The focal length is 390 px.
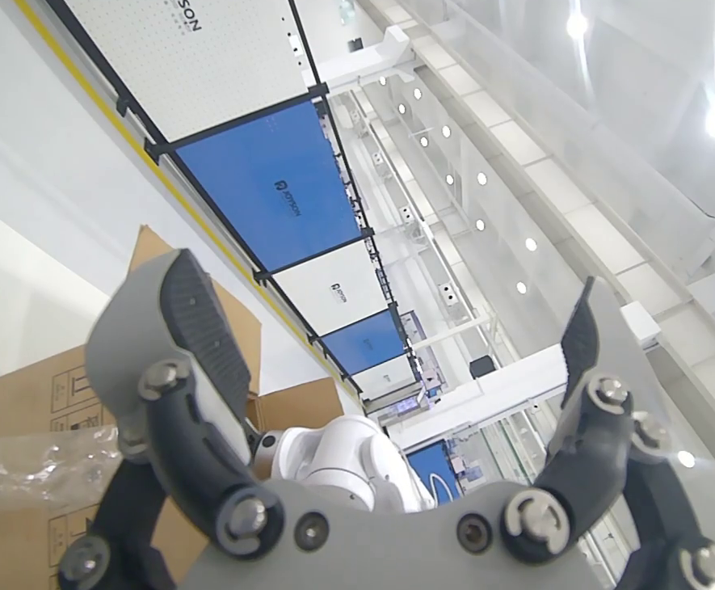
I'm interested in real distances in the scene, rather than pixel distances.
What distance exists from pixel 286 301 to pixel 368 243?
3.511 feet

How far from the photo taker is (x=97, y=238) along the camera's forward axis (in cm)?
169.5

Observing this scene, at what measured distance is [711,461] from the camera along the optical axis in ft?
17.66

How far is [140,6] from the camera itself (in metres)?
1.83

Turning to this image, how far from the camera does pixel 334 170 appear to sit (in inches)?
116.10

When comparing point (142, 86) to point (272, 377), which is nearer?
point (142, 86)

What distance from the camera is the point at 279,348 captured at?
3.65 metres

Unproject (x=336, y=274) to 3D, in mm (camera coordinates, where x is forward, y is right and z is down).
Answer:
(3969, -203, -217)

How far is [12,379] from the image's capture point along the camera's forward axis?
367 millimetres

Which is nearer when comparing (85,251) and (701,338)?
(85,251)

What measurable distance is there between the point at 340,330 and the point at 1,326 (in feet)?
14.50

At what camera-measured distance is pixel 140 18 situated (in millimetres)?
1873

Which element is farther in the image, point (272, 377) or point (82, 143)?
point (272, 377)

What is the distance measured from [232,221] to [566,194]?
18.746 ft

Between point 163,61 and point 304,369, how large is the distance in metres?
3.01

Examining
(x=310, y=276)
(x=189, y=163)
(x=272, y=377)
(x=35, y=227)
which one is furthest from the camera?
(x=310, y=276)

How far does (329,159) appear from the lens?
112.12 inches

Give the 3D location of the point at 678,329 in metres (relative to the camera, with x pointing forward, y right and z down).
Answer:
(5.485, 4.941, 0.561)

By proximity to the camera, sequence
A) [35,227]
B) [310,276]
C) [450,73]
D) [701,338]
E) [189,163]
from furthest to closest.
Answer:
[450,73] → [701,338] → [310,276] → [189,163] → [35,227]

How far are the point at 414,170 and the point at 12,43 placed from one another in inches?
291.00

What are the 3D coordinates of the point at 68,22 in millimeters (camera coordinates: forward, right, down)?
(1814, -1435, -1334)

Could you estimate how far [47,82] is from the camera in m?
1.68

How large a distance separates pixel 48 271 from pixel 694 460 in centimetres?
785.7
